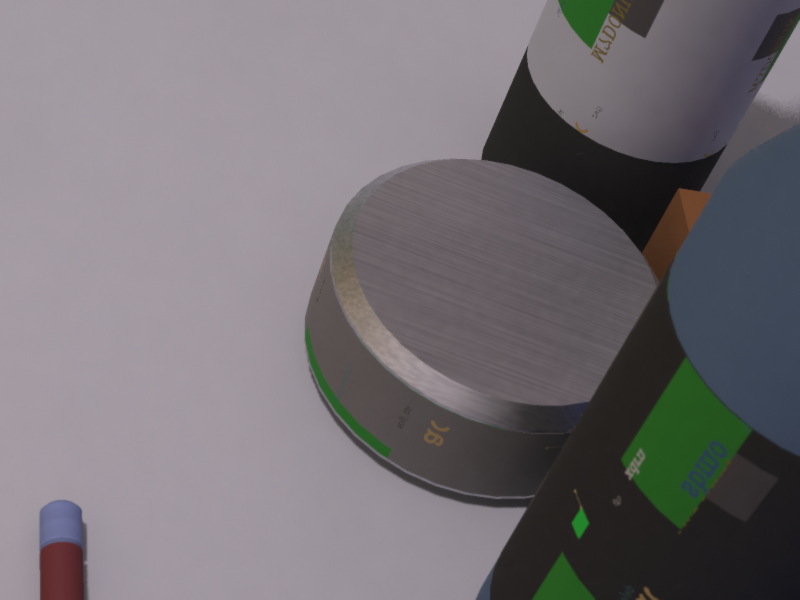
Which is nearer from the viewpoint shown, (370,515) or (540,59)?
(370,515)

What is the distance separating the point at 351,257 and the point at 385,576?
7.3cm

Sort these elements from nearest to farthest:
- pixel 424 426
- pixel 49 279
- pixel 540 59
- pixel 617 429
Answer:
pixel 617 429
pixel 424 426
pixel 49 279
pixel 540 59

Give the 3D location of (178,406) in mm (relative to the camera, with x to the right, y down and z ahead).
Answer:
(-51, 25, 389)

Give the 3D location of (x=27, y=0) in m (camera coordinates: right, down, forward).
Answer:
(-0.103, -0.083, 0.466)

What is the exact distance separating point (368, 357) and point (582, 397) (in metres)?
0.05

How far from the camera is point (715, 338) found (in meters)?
0.27

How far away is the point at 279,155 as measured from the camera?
0.45 m

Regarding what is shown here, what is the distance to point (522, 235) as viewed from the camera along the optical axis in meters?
0.41

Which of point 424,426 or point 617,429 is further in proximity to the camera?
point 424,426

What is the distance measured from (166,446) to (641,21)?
0.496ft

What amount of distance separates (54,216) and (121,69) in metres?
0.06

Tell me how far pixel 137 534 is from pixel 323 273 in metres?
0.08

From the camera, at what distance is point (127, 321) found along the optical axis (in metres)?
0.40

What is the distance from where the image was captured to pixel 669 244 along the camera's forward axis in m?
0.43

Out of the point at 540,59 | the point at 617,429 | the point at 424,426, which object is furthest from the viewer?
the point at 540,59

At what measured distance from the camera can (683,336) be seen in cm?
28.2

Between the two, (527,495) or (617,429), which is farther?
(527,495)

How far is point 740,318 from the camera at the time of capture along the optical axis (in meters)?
0.27

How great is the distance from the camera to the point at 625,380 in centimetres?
30.2

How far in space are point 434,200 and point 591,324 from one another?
0.160 ft

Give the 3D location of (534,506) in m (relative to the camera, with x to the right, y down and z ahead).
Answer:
(0.027, 0.042, 0.343)

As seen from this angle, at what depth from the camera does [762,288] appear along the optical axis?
10.39 inches
